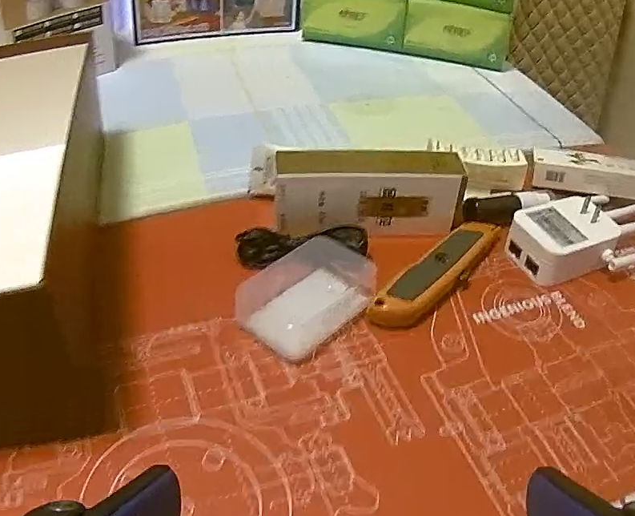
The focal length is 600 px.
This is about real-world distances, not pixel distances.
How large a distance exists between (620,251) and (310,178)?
0.895 feet

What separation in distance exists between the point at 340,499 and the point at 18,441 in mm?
188

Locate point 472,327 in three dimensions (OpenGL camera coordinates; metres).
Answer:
(0.105, -0.046, -0.397)

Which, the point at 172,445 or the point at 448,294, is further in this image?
the point at 448,294

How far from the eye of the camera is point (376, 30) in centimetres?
73.1

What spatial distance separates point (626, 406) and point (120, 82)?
62.2 centimetres

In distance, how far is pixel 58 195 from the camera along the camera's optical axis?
0.967 ft

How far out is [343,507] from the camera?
0.960ft

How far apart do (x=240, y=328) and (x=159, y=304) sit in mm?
63

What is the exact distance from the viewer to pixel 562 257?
0.412 m

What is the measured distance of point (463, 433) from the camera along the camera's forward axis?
33.0 cm

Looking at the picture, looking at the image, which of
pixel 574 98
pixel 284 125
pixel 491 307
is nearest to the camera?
pixel 491 307

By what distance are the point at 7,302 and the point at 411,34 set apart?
0.627m

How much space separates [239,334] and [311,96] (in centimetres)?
34.8

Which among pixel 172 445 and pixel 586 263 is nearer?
pixel 172 445

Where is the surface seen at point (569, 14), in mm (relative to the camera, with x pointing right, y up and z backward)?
(444, 454, -952)

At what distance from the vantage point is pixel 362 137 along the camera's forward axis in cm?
58.1

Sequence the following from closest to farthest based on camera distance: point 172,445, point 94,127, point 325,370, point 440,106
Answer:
point 172,445 → point 325,370 → point 94,127 → point 440,106

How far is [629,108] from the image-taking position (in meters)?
1.087

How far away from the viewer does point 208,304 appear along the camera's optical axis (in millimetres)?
405

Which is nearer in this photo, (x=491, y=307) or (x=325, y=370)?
(x=325, y=370)

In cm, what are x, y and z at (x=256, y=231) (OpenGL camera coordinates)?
(-4.5, 2.0, -44.1)

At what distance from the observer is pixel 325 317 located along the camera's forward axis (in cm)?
38.4
